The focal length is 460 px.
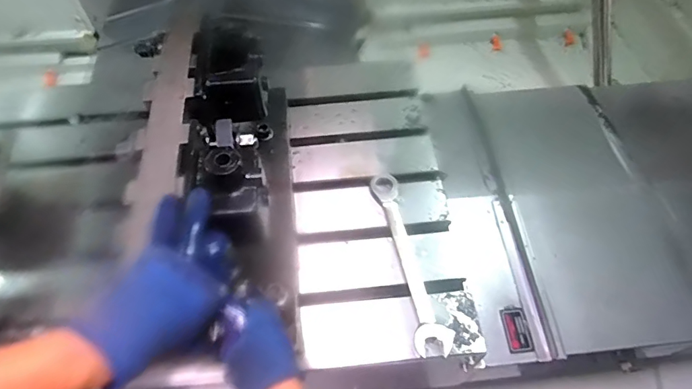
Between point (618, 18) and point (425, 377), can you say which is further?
point (618, 18)

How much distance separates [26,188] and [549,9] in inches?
72.03

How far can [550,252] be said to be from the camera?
81.7cm

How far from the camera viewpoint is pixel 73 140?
855mm

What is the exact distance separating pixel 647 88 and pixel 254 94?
899 mm

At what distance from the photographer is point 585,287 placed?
779 mm

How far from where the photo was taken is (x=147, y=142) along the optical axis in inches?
21.20

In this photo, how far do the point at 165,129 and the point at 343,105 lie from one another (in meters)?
0.43

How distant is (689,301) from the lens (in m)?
0.71

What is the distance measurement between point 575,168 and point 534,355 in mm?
377

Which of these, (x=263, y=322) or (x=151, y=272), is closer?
(x=151, y=272)

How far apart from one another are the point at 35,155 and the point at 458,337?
755 millimetres

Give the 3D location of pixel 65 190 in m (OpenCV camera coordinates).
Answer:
(-0.490, -0.008, 0.809)

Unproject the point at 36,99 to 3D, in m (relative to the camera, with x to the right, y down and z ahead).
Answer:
(-1.155, -0.356, 1.728)

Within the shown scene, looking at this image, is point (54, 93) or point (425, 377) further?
point (54, 93)

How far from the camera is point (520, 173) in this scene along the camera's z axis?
2.916 ft

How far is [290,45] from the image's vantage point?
169.1 cm

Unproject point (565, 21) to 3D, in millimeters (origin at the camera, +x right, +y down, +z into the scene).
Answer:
(875, -690, 1848)

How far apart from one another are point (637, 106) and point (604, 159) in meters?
0.18

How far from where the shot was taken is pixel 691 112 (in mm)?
991

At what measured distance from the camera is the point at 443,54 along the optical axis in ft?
5.53

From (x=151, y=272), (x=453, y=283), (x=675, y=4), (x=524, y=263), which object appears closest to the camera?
(x=151, y=272)

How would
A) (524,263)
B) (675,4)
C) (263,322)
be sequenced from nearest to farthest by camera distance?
1. (263,322)
2. (524,263)
3. (675,4)
